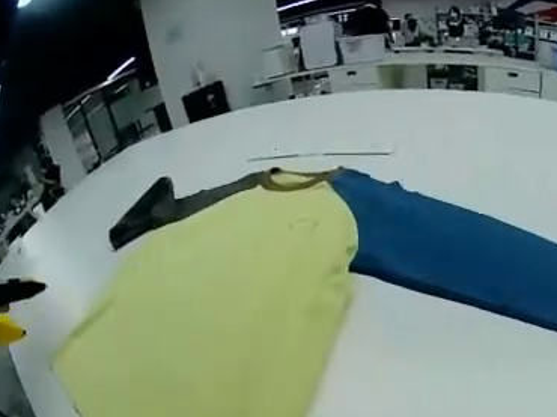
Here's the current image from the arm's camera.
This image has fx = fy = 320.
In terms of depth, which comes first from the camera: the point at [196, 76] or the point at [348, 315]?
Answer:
point at [348, 315]
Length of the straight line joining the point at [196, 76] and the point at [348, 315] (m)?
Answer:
3.031
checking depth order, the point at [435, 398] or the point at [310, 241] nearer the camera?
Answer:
point at [435, 398]
